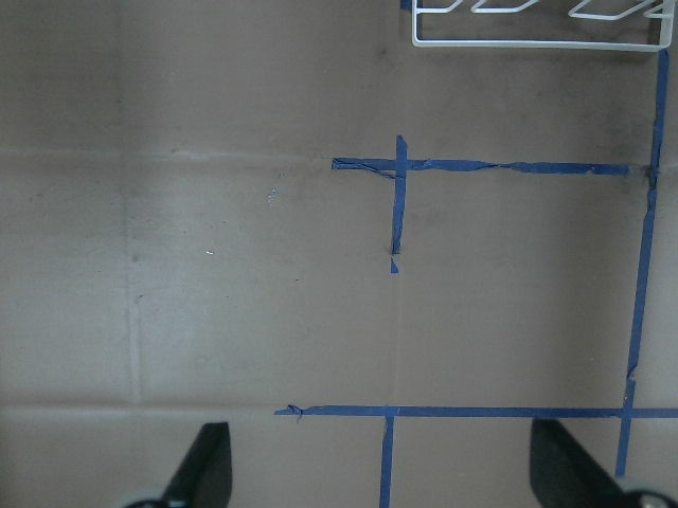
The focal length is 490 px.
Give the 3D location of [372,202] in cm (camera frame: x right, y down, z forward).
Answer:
(2.9, -4.8, 45.9)

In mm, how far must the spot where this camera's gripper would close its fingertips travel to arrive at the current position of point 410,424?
354

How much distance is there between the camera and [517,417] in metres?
0.493

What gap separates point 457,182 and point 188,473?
0.390 metres

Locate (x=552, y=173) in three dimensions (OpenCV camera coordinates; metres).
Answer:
(0.197, -0.076, 0.460)

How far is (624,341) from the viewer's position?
0.485m

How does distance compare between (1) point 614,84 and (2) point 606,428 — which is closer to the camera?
(1) point 614,84

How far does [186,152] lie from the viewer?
1.473 ft

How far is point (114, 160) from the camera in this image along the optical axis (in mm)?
448

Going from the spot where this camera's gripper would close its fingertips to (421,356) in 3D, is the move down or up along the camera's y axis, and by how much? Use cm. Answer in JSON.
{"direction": "down", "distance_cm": 4.2}

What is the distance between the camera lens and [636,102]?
45.2 centimetres

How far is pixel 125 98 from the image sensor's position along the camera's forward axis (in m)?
0.440

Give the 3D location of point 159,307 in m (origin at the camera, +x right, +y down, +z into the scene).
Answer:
(-0.173, 0.051, 0.468)

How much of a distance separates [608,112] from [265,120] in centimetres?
31.5

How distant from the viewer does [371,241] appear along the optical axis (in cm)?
46.5

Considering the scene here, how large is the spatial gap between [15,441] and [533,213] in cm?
55.2

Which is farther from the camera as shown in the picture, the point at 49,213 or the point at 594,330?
the point at 594,330

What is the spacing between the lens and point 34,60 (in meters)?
0.434

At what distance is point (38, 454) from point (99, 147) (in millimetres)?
310

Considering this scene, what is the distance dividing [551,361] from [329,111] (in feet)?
1.059

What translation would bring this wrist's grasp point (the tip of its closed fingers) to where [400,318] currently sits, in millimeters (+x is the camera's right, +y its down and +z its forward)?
(46, 4, 316)

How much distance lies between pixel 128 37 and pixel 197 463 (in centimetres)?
42.4

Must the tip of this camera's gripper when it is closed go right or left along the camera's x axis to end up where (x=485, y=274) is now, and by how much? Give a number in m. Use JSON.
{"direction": "right", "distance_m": 0.126}

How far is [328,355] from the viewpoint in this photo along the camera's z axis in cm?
47.9

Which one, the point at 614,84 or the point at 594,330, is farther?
the point at 594,330
